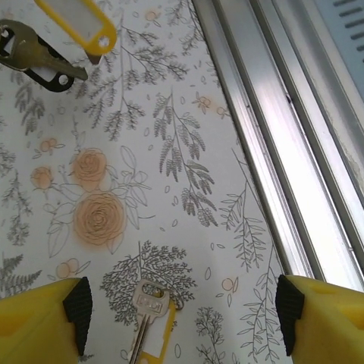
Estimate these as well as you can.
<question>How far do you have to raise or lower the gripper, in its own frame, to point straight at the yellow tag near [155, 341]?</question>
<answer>102 mm down</answer>
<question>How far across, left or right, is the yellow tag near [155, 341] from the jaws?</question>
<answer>16 mm left</answer>
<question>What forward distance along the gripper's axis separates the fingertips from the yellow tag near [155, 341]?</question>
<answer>56 mm</answer>
